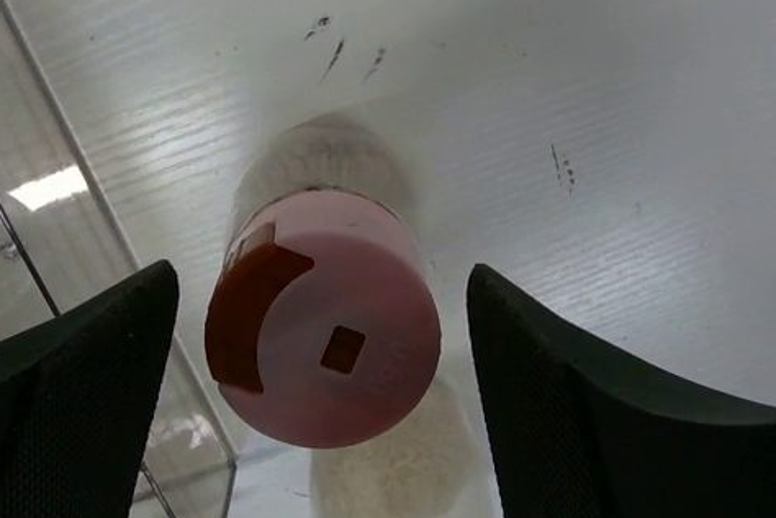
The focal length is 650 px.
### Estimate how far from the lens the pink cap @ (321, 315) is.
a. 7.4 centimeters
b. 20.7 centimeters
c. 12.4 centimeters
c. 12.4 centimeters

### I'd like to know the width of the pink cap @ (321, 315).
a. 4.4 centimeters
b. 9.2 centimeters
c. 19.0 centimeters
a. 4.4 centimeters

